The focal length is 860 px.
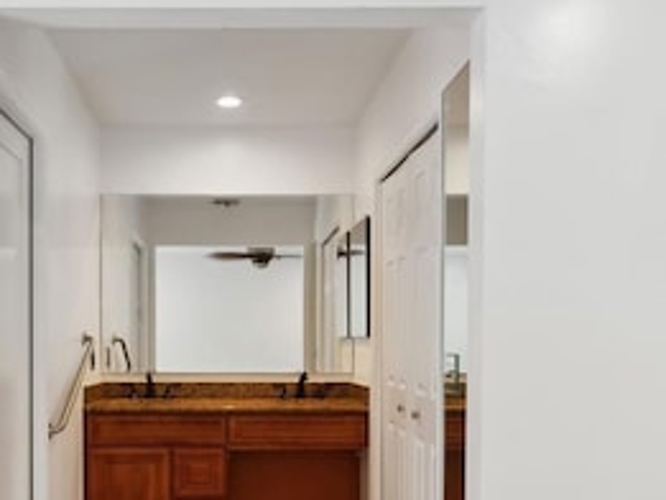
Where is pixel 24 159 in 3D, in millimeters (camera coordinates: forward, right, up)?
(3322, -1222, 355)

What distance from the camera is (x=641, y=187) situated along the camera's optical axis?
2.36 m

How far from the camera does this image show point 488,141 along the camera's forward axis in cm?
233

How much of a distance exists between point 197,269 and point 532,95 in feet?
9.87

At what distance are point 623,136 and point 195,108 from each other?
2.74 metres

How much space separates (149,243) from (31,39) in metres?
1.88

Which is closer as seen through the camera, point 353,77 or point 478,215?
point 478,215

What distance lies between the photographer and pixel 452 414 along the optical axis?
9.56ft

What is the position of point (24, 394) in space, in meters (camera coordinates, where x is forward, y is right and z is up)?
(3.29, -1.24, -0.58)

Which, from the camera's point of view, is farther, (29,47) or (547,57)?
(29,47)

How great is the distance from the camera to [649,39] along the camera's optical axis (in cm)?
241

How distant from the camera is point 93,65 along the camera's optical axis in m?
3.88

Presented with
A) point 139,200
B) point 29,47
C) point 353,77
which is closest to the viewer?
point 29,47

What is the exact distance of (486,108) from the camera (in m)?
2.35

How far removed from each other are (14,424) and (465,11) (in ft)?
7.04

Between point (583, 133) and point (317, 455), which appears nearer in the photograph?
point (583, 133)

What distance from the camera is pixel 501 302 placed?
229 cm

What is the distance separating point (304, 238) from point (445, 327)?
226 centimetres

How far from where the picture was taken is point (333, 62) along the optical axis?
3.98 m

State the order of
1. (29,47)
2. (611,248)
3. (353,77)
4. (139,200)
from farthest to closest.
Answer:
(139,200), (353,77), (29,47), (611,248)

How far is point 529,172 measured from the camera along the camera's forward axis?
233cm

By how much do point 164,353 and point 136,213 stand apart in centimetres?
84

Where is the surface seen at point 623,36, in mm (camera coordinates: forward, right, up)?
(2400, 727, 530)
